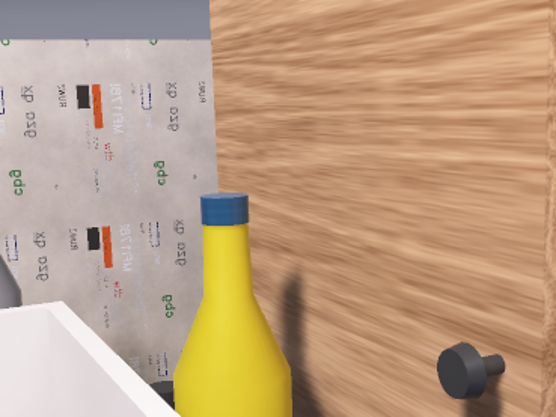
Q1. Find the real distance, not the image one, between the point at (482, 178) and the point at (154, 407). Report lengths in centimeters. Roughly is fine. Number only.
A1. 19

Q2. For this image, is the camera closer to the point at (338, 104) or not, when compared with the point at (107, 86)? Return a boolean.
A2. true

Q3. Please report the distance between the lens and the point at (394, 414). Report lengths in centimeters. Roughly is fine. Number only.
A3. 49

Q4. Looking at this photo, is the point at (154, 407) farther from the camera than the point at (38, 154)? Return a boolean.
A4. false

